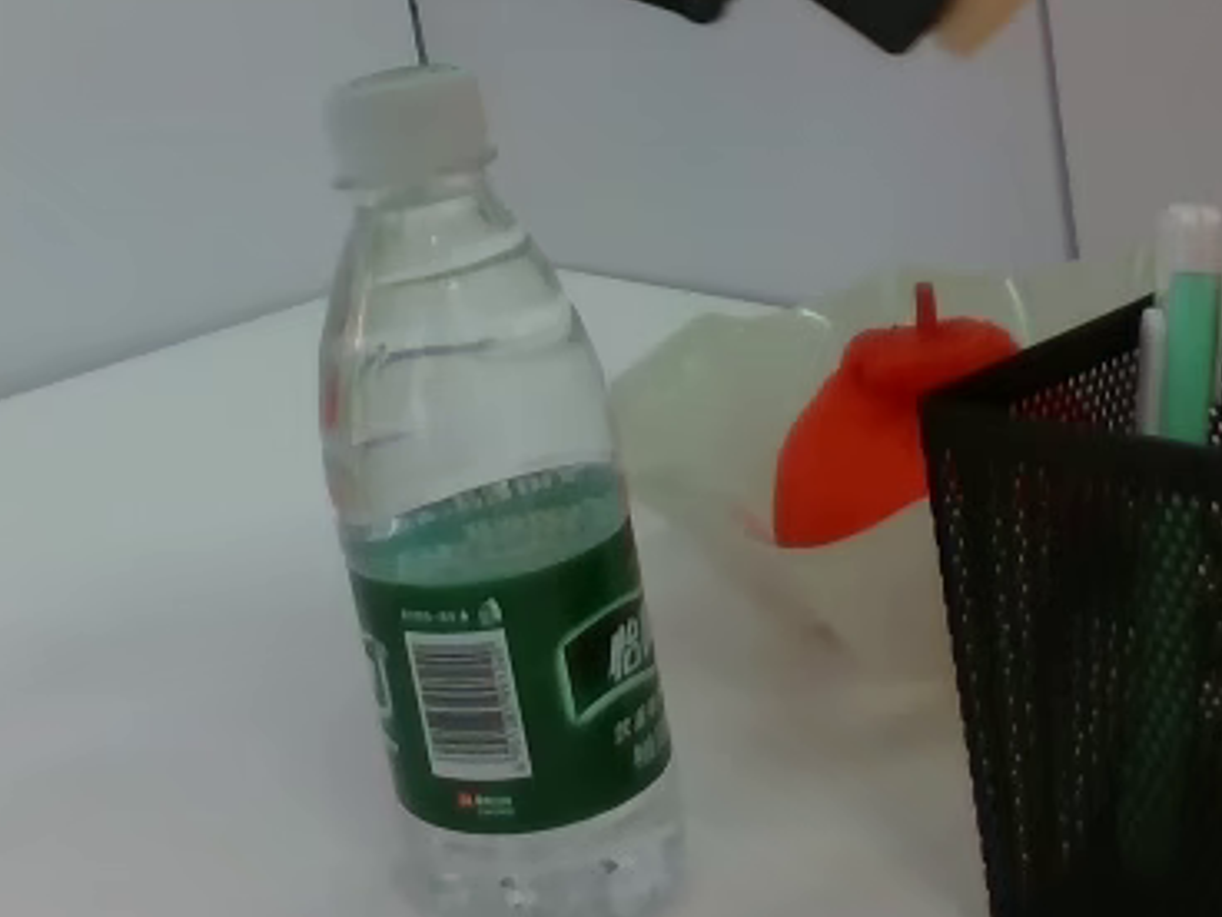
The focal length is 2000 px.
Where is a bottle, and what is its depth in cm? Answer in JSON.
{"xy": [463, 387], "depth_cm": 38.9}
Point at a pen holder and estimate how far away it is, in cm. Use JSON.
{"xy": [1163, 609], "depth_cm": 32.6}
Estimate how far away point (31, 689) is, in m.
0.597
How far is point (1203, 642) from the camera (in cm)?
32.1
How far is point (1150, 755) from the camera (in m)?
0.337
